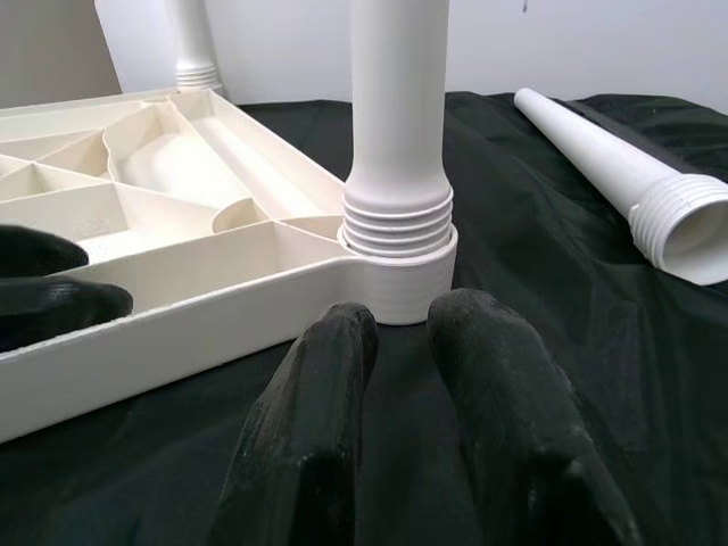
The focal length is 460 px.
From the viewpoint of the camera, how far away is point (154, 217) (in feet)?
0.903

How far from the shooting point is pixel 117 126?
398mm

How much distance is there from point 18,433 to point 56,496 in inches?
1.32

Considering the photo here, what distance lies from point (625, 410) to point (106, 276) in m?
0.210

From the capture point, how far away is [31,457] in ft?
0.509

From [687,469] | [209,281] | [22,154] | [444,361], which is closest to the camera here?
[444,361]

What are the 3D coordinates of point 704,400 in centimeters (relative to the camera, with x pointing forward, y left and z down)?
(16.5, -12.4, 4.9)

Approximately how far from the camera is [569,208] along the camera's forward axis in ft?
0.971

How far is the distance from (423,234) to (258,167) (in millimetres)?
226

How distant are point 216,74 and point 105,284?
18.59 inches

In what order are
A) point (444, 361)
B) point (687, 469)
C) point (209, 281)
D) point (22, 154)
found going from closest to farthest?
1. point (444, 361)
2. point (687, 469)
3. point (209, 281)
4. point (22, 154)

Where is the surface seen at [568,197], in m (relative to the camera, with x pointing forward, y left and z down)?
(0.335, -0.150, -0.051)

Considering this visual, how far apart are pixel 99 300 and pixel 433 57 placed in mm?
153

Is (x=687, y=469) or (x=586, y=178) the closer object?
(x=687, y=469)

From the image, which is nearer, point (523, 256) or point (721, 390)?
point (721, 390)

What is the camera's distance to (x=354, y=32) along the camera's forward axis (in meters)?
0.162

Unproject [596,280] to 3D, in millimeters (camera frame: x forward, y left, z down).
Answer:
(223, -114, 7)

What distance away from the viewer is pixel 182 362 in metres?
0.177

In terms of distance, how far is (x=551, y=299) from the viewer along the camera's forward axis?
218mm

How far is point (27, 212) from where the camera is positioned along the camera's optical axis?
267mm

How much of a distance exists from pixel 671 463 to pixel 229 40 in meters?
0.593

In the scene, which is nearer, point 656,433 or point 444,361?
point 444,361

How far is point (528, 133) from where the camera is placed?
48.0 cm
